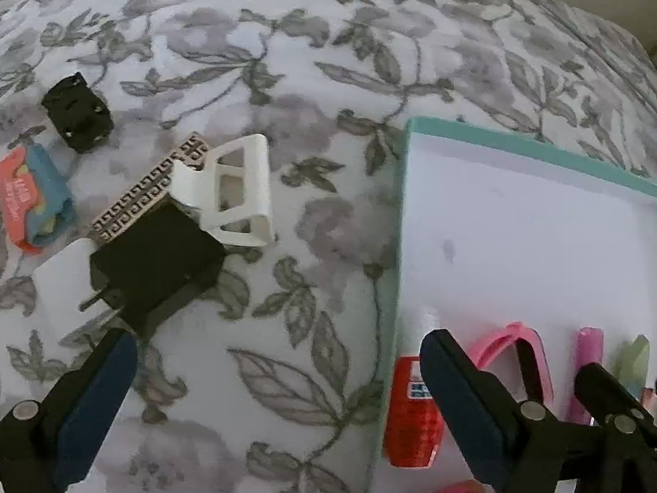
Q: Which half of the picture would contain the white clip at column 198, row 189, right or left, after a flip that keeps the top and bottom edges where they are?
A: Right
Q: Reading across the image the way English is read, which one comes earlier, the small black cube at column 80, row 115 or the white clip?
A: The small black cube
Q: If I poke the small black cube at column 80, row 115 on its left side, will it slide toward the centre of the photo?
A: Yes
